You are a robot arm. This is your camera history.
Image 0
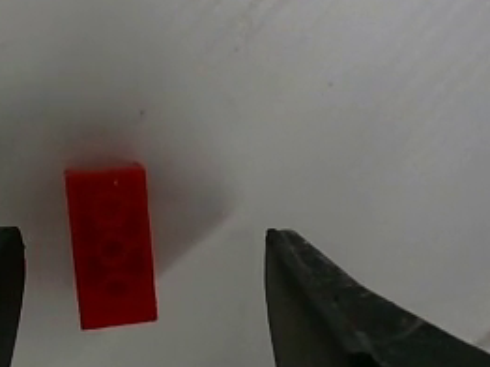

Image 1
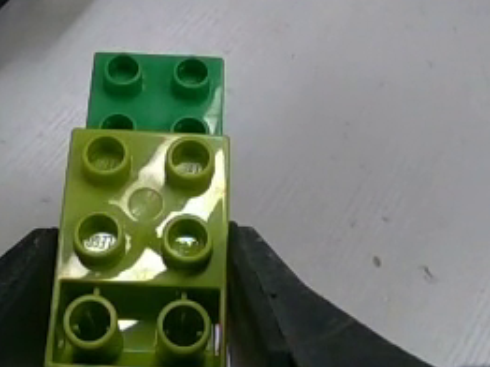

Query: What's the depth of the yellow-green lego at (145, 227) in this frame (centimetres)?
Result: 13.4
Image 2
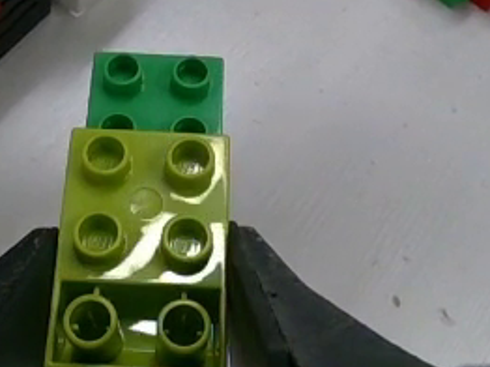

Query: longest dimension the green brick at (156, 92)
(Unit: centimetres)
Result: 2.7
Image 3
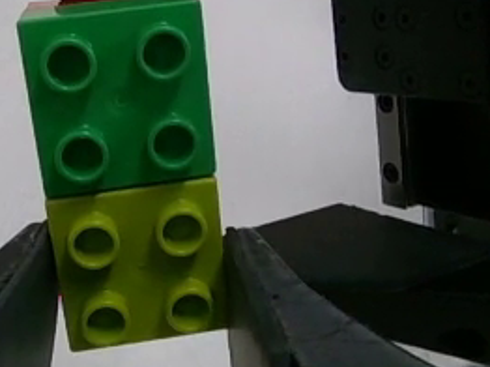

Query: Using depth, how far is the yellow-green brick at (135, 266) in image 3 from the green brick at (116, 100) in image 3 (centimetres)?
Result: 3.1
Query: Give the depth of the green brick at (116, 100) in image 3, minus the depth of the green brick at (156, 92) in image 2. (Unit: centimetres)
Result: -2.2
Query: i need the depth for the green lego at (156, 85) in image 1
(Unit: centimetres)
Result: 15.0
